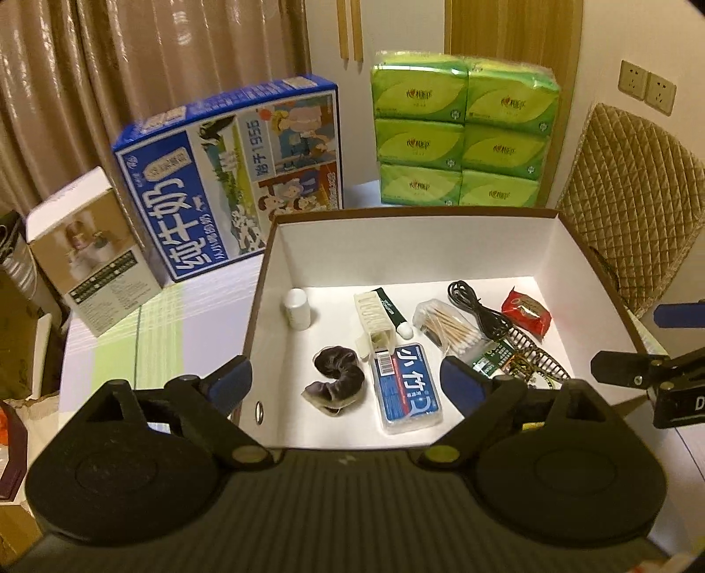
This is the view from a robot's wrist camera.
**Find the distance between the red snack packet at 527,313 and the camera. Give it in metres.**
0.345 m.

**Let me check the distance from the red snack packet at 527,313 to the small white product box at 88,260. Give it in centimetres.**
53.8 cm.

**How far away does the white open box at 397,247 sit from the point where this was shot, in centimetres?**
37.3 cm.

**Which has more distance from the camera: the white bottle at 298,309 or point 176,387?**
The white bottle at 298,309.

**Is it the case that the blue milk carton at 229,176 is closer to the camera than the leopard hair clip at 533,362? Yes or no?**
No.

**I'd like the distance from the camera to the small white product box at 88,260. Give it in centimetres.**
31.2 cm.

